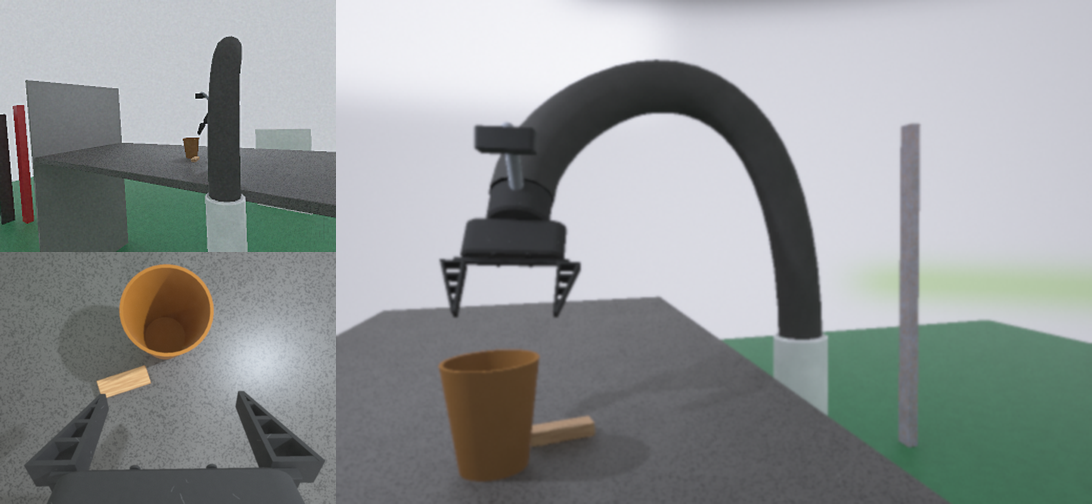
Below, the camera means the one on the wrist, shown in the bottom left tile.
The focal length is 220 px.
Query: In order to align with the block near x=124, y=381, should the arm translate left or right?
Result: Left.
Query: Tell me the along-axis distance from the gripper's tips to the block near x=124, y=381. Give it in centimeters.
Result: 9.8 cm.
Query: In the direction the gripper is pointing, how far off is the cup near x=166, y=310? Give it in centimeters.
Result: 14.5 cm.
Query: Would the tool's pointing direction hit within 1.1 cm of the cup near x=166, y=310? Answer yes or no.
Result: No.
